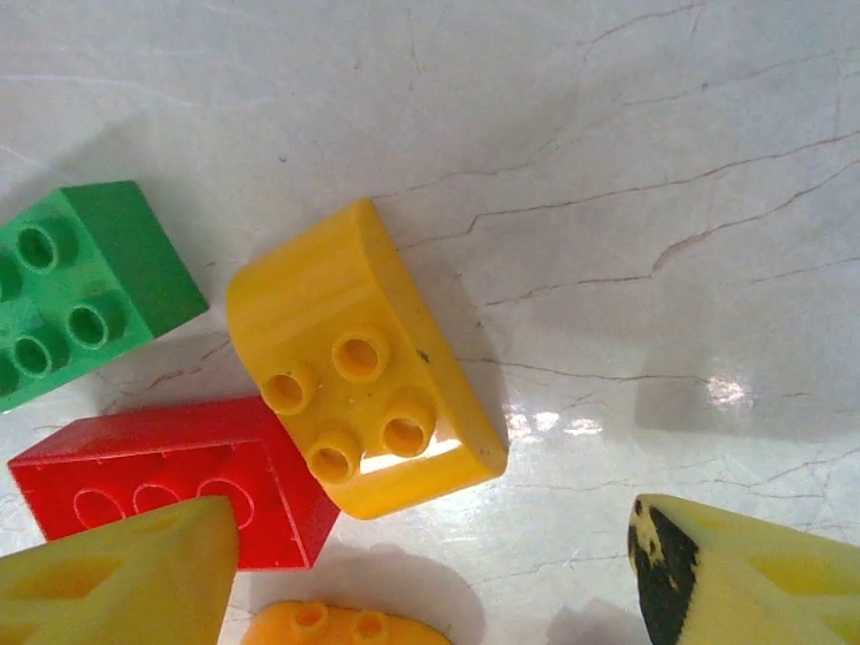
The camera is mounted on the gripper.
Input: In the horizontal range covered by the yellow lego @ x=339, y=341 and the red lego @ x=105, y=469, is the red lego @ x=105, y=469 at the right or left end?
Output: left
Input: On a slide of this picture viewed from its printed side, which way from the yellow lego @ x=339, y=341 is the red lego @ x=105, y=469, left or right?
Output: left
